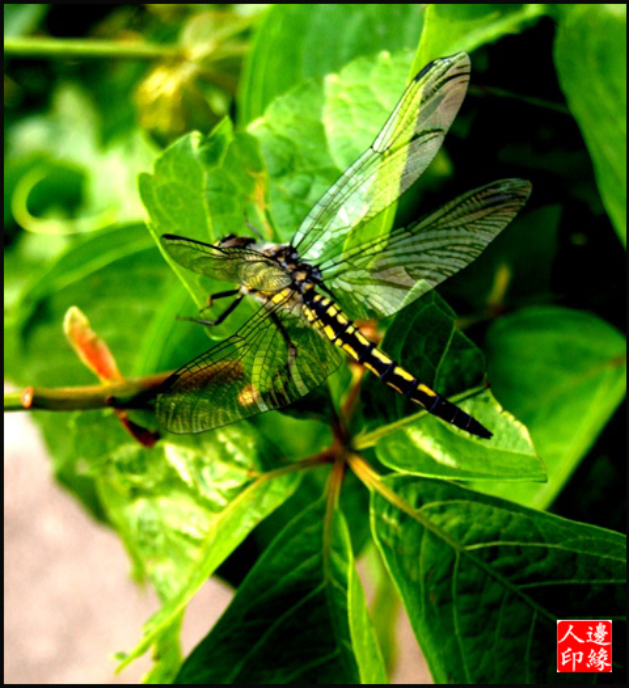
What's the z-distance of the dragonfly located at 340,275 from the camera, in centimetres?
15.9 centimetres
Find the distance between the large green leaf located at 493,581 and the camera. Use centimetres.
14.0 centimetres
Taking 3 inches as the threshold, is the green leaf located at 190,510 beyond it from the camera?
yes
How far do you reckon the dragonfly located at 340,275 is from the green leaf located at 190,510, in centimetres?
3.9 centimetres
